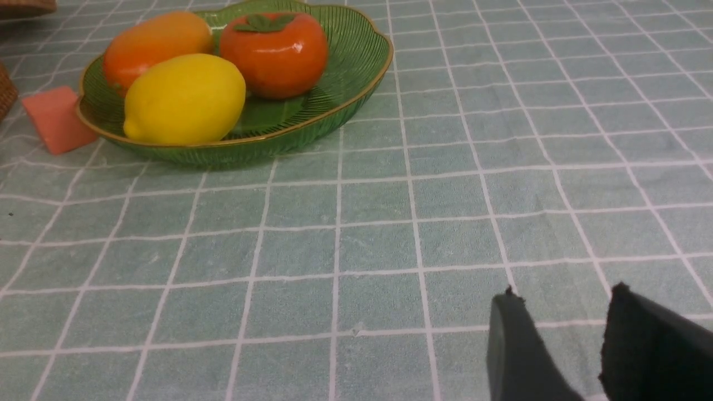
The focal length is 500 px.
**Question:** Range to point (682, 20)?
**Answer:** Point (682, 20) is at a depth of 48.7 cm.

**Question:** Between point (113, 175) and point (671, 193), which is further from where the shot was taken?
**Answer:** From the camera's viewpoint, the farther of point (671, 193) and point (113, 175) is point (113, 175).

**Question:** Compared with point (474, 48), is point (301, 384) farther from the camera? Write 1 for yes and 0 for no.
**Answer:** 0

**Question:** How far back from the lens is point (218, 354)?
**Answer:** Looking through the camera, point (218, 354) is about 25.3 cm away.

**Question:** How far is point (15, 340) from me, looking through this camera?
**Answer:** Point (15, 340) sits 26.8 cm from the camera.

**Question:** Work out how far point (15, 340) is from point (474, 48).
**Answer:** From point (15, 340) to point (474, 48) it is 42.1 cm.

